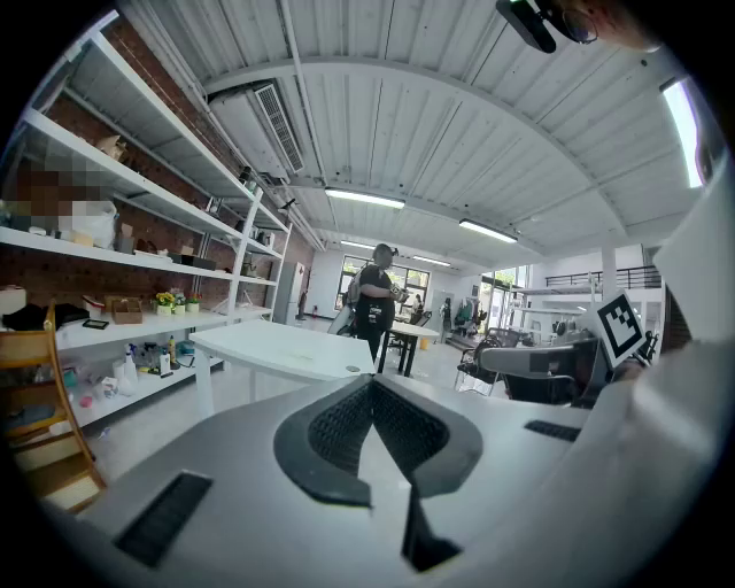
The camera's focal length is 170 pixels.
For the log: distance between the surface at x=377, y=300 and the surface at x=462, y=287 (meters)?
Just about 4.621 m.
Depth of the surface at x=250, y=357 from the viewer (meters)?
About 0.545 m.
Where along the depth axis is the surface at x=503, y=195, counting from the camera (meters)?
That's 2.043 m.
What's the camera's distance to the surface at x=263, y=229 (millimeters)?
It's 2539 mm away.
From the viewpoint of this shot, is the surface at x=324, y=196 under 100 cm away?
no
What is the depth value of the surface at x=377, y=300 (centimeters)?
It's about 168.7 cm away.
